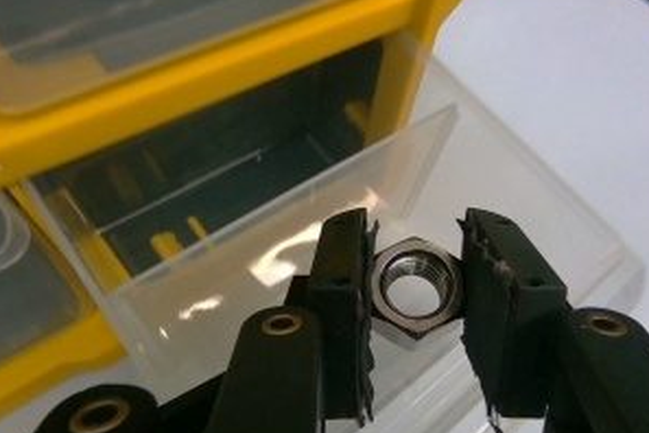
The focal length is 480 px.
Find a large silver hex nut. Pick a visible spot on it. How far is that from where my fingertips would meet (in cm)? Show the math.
Where the fingertips would meet: at (412, 265), depth ≈ 11.4 cm
Large silver hex nut: at (414, 259), depth ≈ 9.3 cm
Ahead = object depth - fingertip depth = 9.3 - 11.4 = -2.1 cm
Right of the fingertips ≈ -0.1 cm
Down from the fingertips ≈ -0.3 cm
Straight-line distance = √(ahead² + right² + down²) = √((-2.1)² + (-0.1)² + (-0.3)²) = 2.1 cm
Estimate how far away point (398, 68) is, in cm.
16.4
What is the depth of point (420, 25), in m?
0.151
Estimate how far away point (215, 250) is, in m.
0.122
